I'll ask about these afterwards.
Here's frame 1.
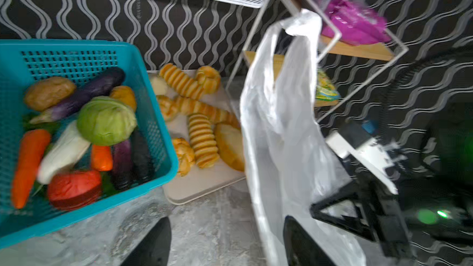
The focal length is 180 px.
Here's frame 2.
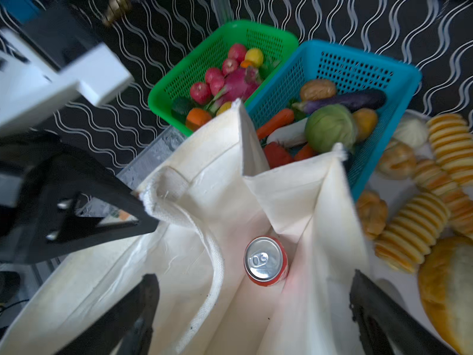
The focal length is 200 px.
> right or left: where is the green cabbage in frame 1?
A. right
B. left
B
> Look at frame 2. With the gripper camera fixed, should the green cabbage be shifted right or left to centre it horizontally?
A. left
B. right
A
